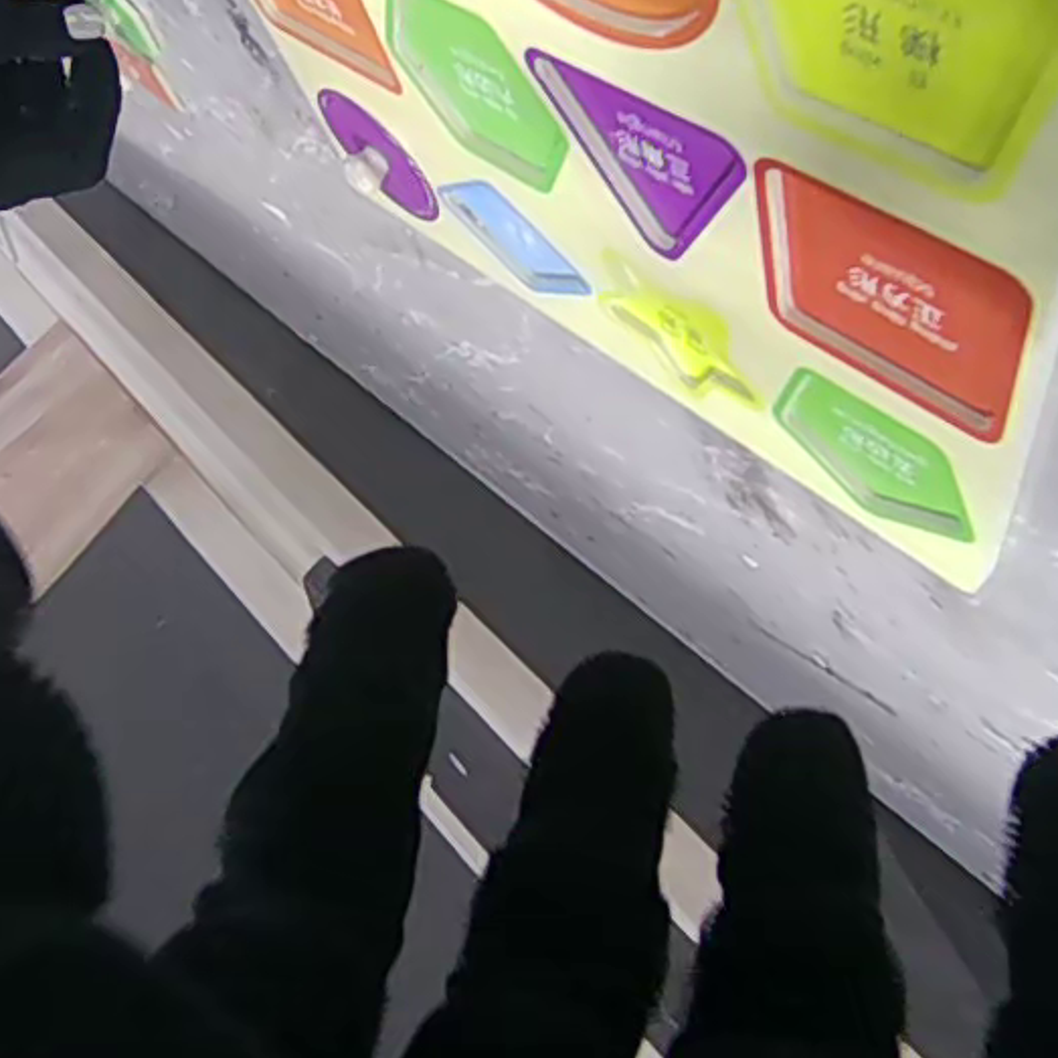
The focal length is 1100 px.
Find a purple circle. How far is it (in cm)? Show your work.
Pixel: (363, 134)
Edges: (319, 95), (438, 213)
Span in the image = √((438 - 319)² + (213 - 95)²) = 168 px
True span ≈ 4.4 cm
Distance = focal length · true span / span in the image = 1100 · 4.4 / 168 = 28.8 cm
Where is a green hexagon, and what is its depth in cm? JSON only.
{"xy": [452, 53], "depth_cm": 22.4}
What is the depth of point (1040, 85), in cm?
12.8
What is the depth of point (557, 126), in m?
0.216
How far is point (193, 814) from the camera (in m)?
0.672
